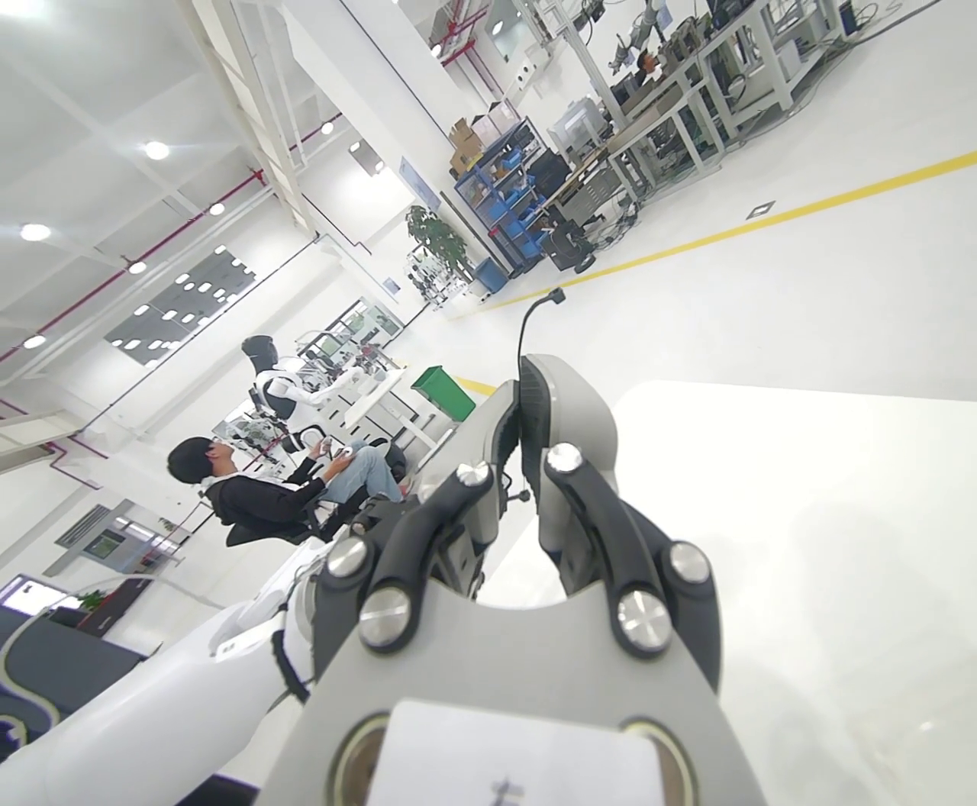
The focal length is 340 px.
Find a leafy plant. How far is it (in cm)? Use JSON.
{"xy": [425, 227], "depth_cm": 523.9}
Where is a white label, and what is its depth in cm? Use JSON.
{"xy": [443, 754], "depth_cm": 4.5}
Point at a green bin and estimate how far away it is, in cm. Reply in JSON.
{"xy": [436, 385], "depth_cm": 257.3}
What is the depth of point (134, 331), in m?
4.924
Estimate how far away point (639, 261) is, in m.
2.648
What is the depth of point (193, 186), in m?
4.907
